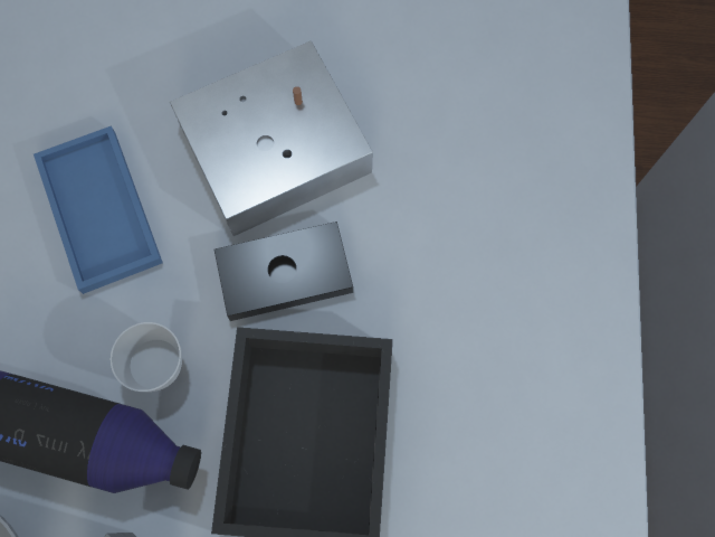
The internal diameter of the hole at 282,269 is 0.9 inches.
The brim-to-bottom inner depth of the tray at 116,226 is 0.3 inches.
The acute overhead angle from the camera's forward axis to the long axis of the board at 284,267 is 76°.
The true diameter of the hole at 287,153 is 0.3 inches.
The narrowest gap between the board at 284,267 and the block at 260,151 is 0.5 inches.
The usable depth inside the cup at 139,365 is 1.2 inches.
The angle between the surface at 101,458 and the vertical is 71°.
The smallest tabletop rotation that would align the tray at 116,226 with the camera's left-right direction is 67°.
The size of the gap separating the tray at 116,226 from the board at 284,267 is 1.8 inches.
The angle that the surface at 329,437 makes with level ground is 0°.
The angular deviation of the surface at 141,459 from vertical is 60°.
